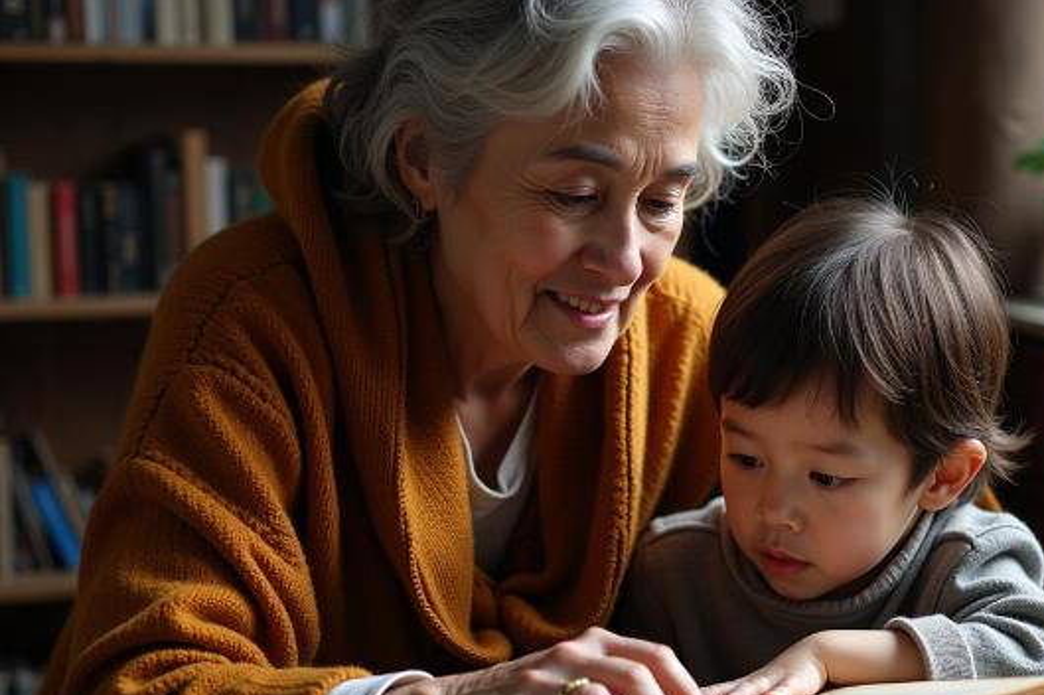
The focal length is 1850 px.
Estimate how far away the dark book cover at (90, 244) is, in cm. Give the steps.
Opposite edges: (89, 181), (93, 294)
Actual size ~ 20.4 cm
Apparent size = sqrt((93 - 89)**2 + (294 - 181)**2) = 113 px
Depth = focal length * actual size / apparent size = 1850 * 20.4 / 113 = 334.0 cm
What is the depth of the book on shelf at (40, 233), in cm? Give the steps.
Opposite edges: (38, 180), (43, 301)
Actual size ~ 21.6 cm
Apparent size = sqrt((43 - 38)**2 + (301 - 180)**2) = 121 px
Depth = focal length * actual size / apparent size = 1850 * 21.6 / 121 = 330.2 cm
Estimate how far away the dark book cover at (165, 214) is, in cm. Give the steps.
Opposite edges: (156, 141), (164, 285)
Actual size ~ 26.2 cm
Apparent size = sqrt((164 - 156)**2 + (285 - 141)**2) = 144 px
Depth = focal length * actual size / apparent size = 1850 * 26.2 / 144 = 336.6 cm
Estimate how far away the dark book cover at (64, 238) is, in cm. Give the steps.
Opposite edges: (64, 179), (68, 297)
Actual size ~ 21.2 cm
Apparent size = sqrt((68 - 64)**2 + (297 - 179)**2) = 118 px
Depth = focal length * actual size / apparent size = 1850 * 21.2 / 118 = 332.4 cm
